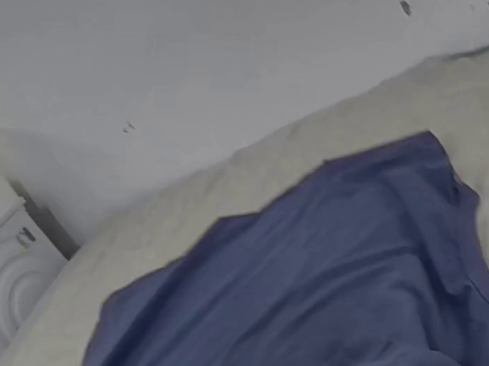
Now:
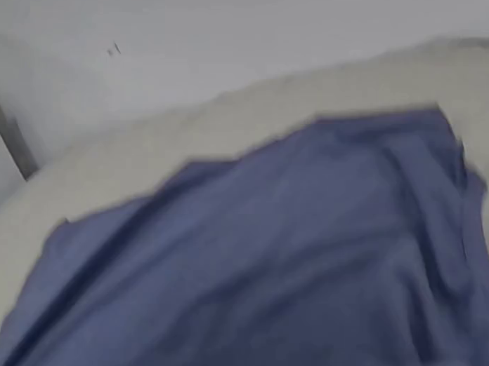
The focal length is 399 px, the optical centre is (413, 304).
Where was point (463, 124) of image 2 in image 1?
[453, 142]
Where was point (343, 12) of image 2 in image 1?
[335, 53]
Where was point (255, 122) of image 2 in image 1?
[272, 174]
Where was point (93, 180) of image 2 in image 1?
[135, 250]
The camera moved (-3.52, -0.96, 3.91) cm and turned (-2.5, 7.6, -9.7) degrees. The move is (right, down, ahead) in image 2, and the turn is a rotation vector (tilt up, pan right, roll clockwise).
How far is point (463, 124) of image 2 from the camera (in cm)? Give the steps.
Same point in image 1: (453, 142)
Lens distortion: too large to triangulate
Estimated depth ≈ 46.0 cm
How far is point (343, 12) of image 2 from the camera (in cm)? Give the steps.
Same point in image 1: (335, 53)
Lens distortion: too large to triangulate
Estimated depth ≈ 88.7 cm
